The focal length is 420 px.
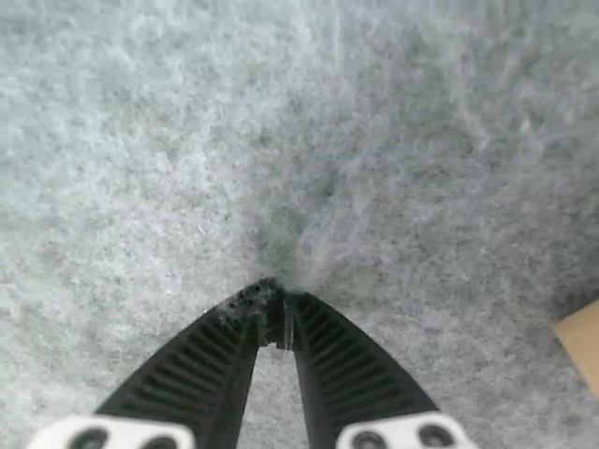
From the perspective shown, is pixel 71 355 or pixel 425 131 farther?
pixel 71 355

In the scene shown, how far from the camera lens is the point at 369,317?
12.0 cm

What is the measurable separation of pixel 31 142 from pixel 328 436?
3.82 inches

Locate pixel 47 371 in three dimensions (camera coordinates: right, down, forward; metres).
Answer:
(-0.080, 0.045, 0.128)

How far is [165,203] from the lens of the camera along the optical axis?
110 millimetres

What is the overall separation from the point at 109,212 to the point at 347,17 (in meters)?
0.08

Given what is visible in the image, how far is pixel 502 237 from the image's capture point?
0.11 meters

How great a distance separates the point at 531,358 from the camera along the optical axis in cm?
12.4

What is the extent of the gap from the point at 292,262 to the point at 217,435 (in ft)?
0.16

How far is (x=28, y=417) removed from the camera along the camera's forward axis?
0.14 metres

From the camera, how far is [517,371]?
0.13 meters

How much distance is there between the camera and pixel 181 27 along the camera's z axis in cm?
9.5

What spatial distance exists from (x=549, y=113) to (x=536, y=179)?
16 mm

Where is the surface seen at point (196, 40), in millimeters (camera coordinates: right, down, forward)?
(-25, -42, 95)

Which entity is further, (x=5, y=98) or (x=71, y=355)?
(x=71, y=355)

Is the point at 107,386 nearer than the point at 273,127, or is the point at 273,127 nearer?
the point at 273,127

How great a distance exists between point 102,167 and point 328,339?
0.07m

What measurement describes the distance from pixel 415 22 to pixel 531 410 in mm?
118

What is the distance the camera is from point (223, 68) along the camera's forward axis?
9.8 centimetres

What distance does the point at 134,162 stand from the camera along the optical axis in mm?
106

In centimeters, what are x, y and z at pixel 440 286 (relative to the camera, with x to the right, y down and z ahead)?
(3.6, 1.7, 11.6)
